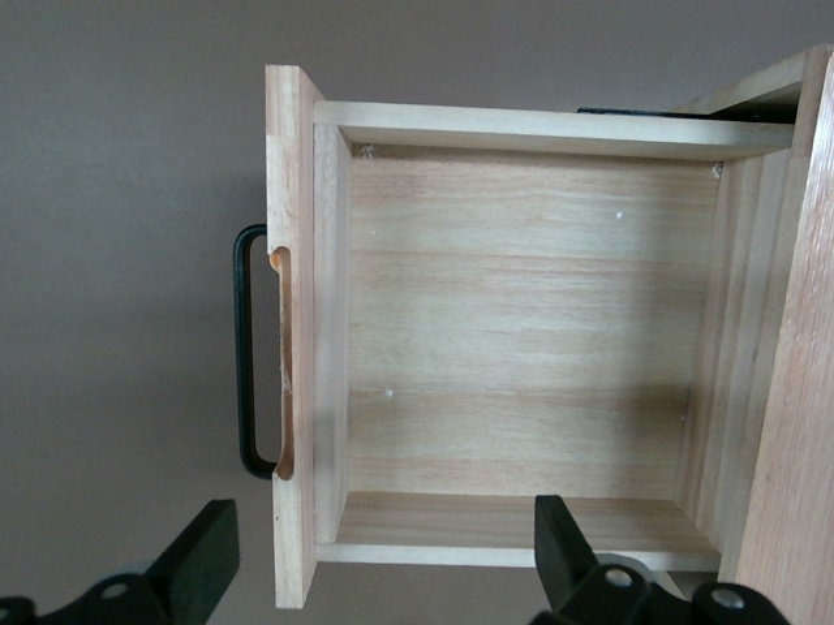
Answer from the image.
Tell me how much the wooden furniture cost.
I can't tell the price of the furniture from this photo.
Determine whether the black bar handle near column 244, row 353 is within 0.3 m of the end-effector fingertips. Yes or no?
Yes.
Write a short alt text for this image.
An open, empty wooden drawer is seen from above, with dark gripper fingers at the bottom edge.
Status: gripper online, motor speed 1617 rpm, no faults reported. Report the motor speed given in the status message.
1617 rpm
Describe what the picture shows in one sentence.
A pale wooden drawer with a black handle is pulled open from a wooden cabinet against a plain grey-brown background, with nothing stored inside and black gripper fingers in the foreground.
